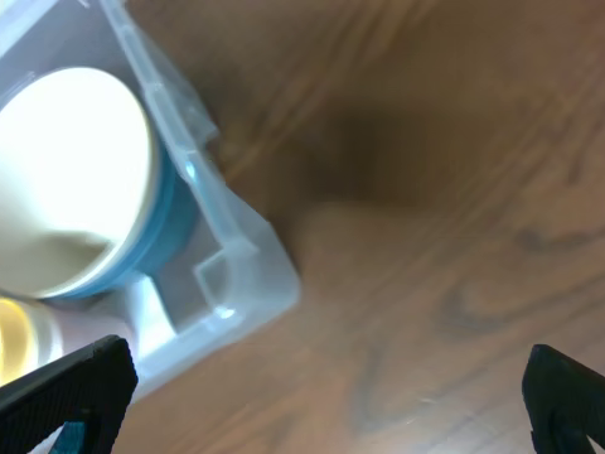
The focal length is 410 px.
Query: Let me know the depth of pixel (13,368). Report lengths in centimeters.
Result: 24.7 cm
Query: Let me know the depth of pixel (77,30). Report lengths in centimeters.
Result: 32.1 cm
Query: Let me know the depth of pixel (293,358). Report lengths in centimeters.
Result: 30.5 cm
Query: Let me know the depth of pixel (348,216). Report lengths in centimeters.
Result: 31.2 cm
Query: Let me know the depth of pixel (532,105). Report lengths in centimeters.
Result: 28.1 cm
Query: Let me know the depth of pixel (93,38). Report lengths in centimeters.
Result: 33.1 cm
